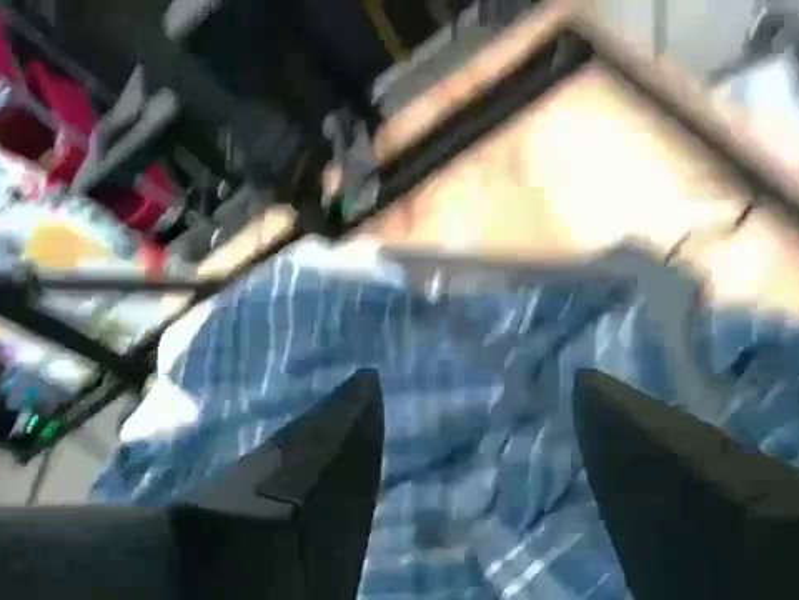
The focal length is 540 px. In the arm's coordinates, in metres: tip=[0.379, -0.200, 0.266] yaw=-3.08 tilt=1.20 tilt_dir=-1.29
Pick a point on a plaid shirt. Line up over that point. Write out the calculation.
Plaid shirt: pixel (488, 532)
Spot straight below the gripper: below the image
Offset right in the image: about -0.106 m
Offset up in the image: about 0.075 m
Image right, in the arm's axes = (cos(yaw), sin(yaw)) = (cos(-3.08), sin(-3.08)) = (-0.998, -0.062)
Image up, in the arm's axes = (-sin(yaw), cos(yaw)) = (0.062, -0.998)
Move = offset right * image right + offset up * image up = -0.106 * (-0.998, -0.062) + 0.075 * (0.062, -0.998) = (0.110, -0.068) m
Target = tip + move = (0.379, -0.200) + (0.110, -0.068) = (0.489, -0.268) m
Distance to move = sqrt(0.110^2 + (-0.068)^2) = 0.129 m
Lined up to begin with (within 0.02 m)? 0.129 >= 0.02, so no
